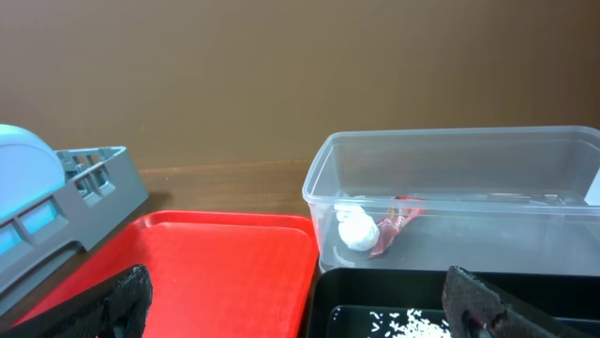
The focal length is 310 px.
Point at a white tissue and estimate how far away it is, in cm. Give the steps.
Pixel: (357, 228)
Edges: (338, 229), (375, 223)
Apparent size = √((375 − 338)² + (229 − 223)²) = 37 px
Physical size ≈ 3.8 cm
Depth = focal length × physical size ÷ apparent size = 310 × 3.8 ÷ 37 = 31.8 cm
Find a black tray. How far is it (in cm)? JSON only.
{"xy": [354, 290], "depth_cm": 29.6}
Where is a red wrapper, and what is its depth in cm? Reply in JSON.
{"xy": [390, 225], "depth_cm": 28.4}
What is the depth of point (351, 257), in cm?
32.7
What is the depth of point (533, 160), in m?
0.38
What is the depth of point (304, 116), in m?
0.61
